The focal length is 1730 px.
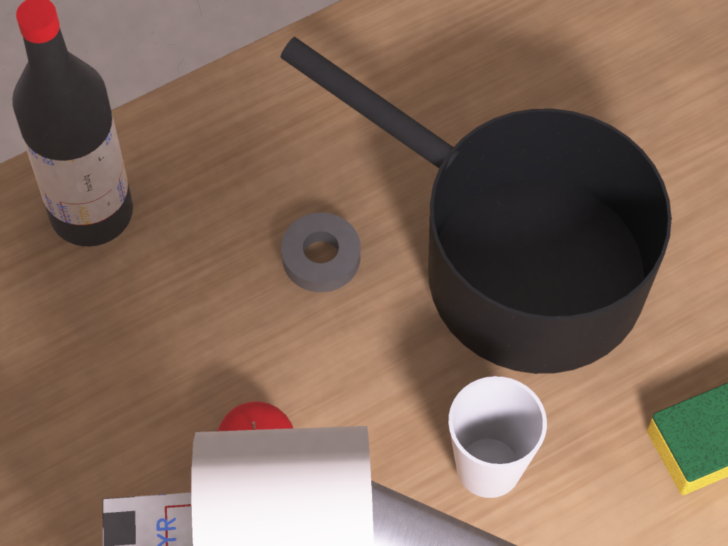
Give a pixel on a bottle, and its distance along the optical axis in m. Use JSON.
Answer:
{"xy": [70, 134], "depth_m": 1.375}

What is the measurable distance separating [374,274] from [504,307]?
0.178 metres

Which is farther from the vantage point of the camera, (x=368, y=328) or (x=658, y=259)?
(x=368, y=328)

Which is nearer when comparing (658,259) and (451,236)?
(658,259)

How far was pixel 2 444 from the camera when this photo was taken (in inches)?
57.26

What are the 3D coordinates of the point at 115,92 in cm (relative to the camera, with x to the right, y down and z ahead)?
(-34.7, -25.2, 241.2)

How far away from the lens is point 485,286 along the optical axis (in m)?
1.520

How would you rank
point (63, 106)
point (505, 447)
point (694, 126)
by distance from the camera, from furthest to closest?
point (694, 126)
point (505, 447)
point (63, 106)

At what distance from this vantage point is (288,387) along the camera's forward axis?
1479mm

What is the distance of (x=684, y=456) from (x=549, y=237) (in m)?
0.243

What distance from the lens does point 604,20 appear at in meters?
1.654

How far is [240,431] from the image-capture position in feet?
2.953

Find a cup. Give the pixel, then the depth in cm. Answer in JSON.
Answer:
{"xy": [495, 434], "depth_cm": 144.7}

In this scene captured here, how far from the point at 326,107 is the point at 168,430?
34.8 cm

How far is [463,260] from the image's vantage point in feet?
5.024

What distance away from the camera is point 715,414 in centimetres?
143.0

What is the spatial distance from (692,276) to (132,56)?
3.749ft

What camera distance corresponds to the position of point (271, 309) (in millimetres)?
1513

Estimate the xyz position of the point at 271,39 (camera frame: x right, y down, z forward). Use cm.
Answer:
(-8.8, -22.2, 164.2)
